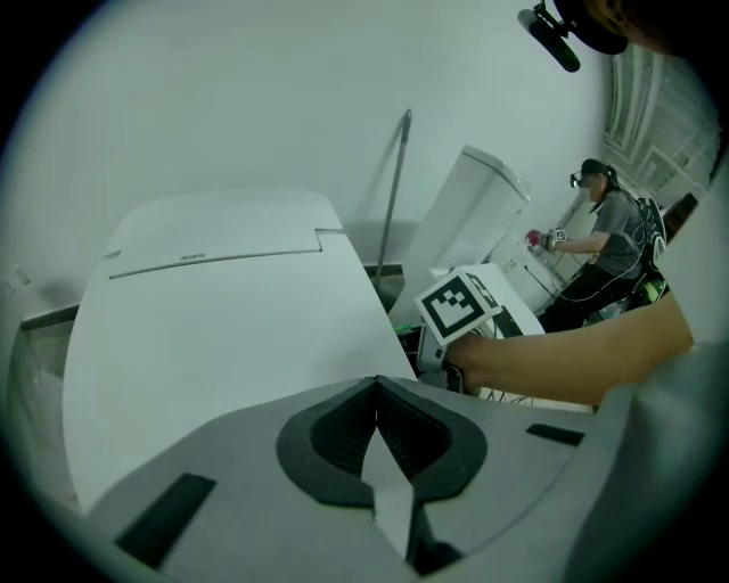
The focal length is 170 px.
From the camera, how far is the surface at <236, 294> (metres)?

0.156 metres

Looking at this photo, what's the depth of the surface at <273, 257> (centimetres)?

20.1 centimetres

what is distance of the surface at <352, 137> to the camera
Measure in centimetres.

42.0 centimetres

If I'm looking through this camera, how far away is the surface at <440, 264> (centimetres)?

49.9 centimetres

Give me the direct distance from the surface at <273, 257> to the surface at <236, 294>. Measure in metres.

0.067 metres

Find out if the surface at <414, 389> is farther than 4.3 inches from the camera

No

